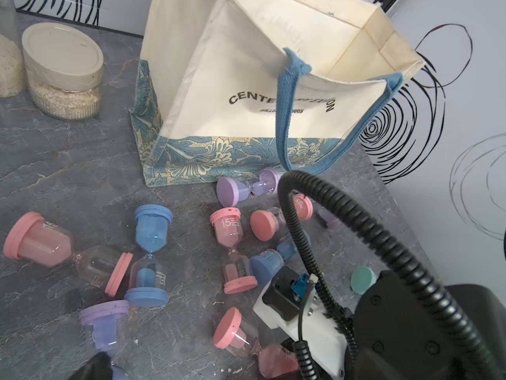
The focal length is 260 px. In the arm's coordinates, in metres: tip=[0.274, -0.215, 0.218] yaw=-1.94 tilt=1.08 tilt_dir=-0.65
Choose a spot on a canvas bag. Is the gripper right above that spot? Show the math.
Canvas bag: at (267, 54)
Where the gripper would land: (132, 371)
Error right in the image ~ 0.034 m
Error up in the image ~ 0.211 m
Image right, in the arm's axes = (cos(yaw), sin(yaw)) = (cos(-1.94), sin(-1.94)) = (-0.361, -0.933)
Image up, in the arm's axes = (-sin(yaw), cos(yaw)) = (0.933, -0.361)
Move = error right * image right + error up * image up = 0.034 * (-0.361, -0.933) + 0.211 * (0.933, -0.361) = (0.185, -0.108) m
Target = tip + move = (0.274, -0.215) + (0.185, -0.108) = (0.459, -0.323) m
Distance to move = sqrt(0.185**2 + (-0.108)**2) = 0.214 m
Lined up (within 0.02 m)? 0.214 >= 0.02, so no
